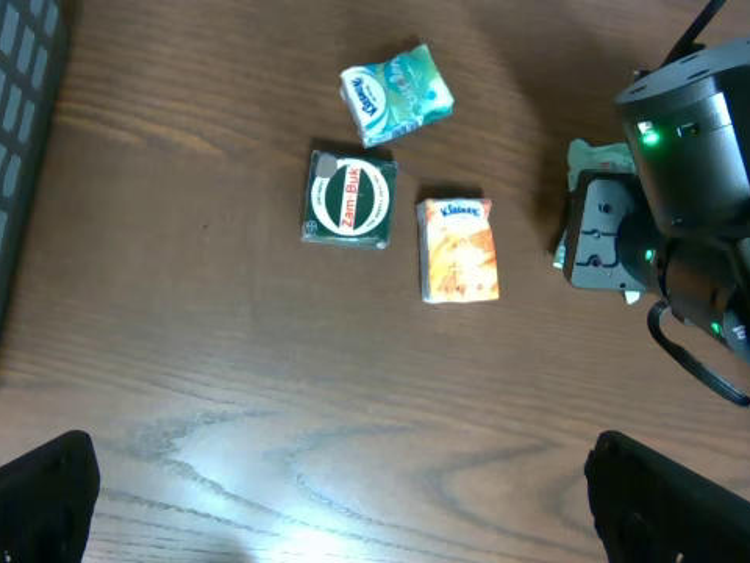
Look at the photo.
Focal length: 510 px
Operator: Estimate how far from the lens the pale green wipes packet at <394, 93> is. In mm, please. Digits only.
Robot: 357
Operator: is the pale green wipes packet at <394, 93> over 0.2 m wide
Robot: No
